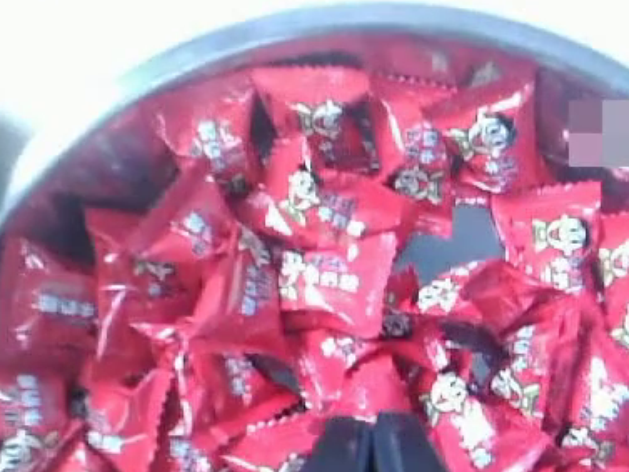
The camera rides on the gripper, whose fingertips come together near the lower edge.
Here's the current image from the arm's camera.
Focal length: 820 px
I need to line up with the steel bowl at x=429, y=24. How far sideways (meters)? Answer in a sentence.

The off-center distance of the steel bowl at x=429, y=24 from the gripper centerline is 0.015 m right.

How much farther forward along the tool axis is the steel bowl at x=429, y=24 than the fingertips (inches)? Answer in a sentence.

Looking down the gripper's axis, the fingertips are behind the steel bowl at x=429, y=24 by 4.5 in.

